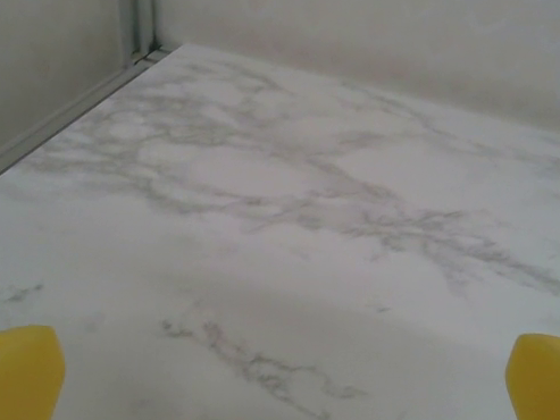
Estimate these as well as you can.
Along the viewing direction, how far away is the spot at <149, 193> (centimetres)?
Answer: 28.1
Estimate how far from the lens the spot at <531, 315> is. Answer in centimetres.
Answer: 24.5
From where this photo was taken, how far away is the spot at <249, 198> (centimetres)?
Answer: 29.0
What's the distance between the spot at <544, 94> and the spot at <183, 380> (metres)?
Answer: 0.434
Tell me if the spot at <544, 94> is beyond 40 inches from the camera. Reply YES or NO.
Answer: NO
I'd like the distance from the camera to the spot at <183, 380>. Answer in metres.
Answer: 0.190
